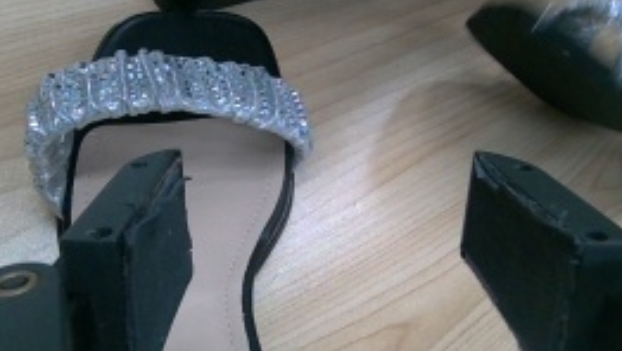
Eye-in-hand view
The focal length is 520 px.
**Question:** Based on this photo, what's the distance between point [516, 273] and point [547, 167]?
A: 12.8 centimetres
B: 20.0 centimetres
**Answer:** B

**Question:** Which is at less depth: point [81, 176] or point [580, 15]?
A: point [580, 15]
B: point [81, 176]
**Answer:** B

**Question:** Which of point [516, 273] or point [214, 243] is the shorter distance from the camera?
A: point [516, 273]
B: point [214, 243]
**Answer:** A

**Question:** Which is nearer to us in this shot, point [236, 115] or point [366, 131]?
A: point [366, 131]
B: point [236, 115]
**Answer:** B

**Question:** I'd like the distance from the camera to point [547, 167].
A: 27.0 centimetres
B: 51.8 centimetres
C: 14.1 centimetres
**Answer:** A

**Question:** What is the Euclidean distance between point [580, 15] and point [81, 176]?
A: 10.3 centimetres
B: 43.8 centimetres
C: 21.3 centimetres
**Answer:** C

